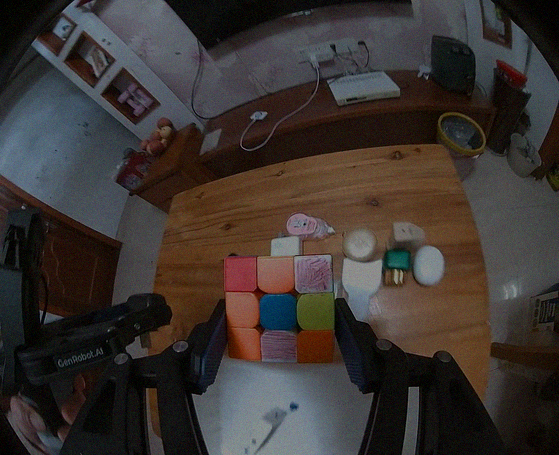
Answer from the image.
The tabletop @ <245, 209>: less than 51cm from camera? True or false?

True.

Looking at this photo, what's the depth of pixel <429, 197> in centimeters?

28.1cm.

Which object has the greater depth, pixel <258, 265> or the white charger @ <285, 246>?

The white charger @ <285, 246>.

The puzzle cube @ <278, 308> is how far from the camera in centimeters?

9.6cm.

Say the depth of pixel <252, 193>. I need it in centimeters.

41.4cm.

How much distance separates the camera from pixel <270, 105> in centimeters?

99.9cm.

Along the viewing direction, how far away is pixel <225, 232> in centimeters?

40.5cm.

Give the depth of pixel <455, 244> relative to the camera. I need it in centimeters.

24.4cm.

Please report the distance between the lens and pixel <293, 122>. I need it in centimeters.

87.4cm.

